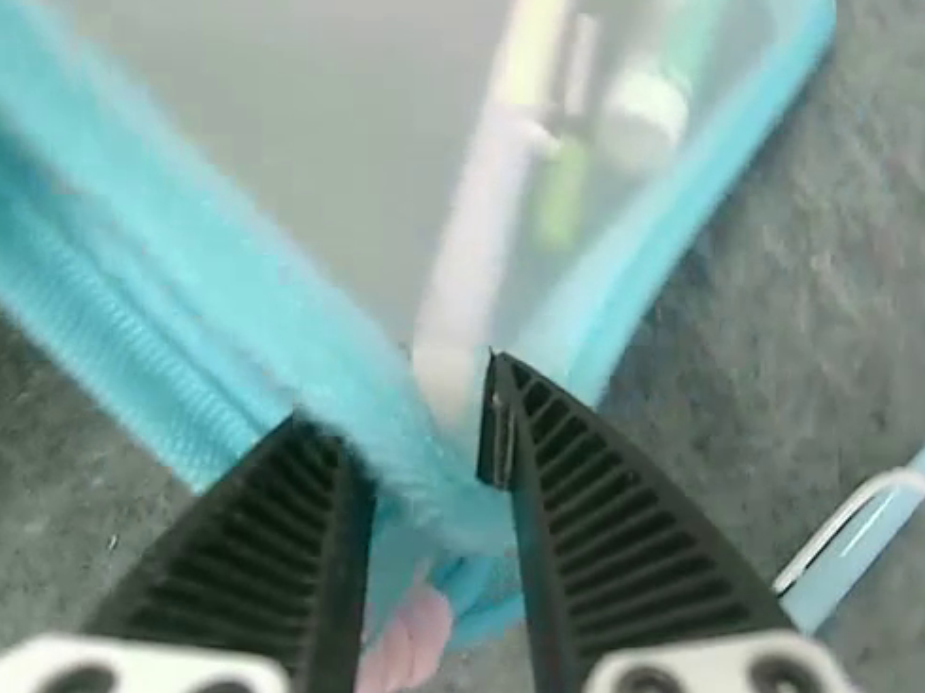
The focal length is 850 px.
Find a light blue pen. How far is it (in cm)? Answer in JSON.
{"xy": [854, 527], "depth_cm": 22.1}
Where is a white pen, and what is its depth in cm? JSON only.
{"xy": [508, 163], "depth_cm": 20.4}
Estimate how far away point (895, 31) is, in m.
0.248
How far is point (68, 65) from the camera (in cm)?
11.6
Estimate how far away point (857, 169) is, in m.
0.237
